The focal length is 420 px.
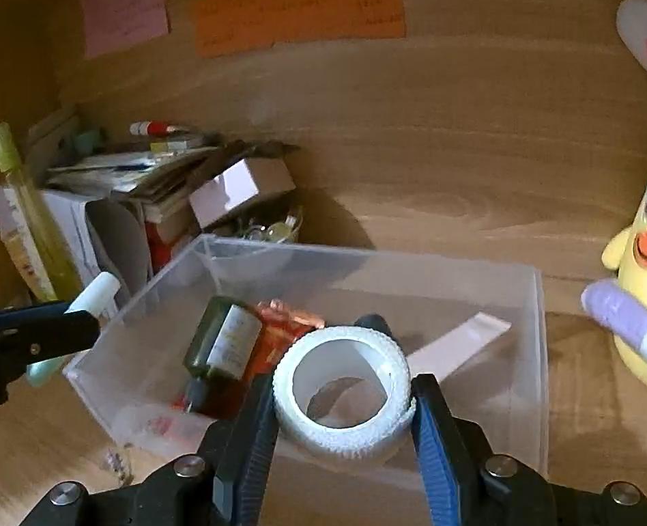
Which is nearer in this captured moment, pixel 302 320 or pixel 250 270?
pixel 302 320

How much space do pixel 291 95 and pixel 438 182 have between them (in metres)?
0.155

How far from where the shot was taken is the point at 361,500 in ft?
0.673

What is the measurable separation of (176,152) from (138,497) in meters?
0.340

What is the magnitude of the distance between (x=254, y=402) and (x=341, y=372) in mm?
32

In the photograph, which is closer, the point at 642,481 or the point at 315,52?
the point at 642,481

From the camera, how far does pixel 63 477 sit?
0.761ft

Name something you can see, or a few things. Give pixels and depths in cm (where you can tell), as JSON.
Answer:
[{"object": "dark green bottle", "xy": [220, 343], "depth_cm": 26.0}, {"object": "clear plastic box", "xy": [526, 369]}, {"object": "orange-red packet", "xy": [289, 328]}]

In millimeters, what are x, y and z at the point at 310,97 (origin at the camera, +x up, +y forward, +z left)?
(150, 362, 12)

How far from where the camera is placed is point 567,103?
0.275 meters

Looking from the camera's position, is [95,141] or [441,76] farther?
[95,141]

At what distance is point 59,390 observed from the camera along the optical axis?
1.010 feet

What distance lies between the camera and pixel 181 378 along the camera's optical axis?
30.8 centimetres

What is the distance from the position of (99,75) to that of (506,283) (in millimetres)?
499

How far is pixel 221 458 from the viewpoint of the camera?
78mm

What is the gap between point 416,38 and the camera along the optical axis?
0.299m

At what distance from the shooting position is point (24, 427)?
0.891ft

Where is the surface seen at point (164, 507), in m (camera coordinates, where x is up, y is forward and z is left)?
(-0.043, 0.062, 0.029)
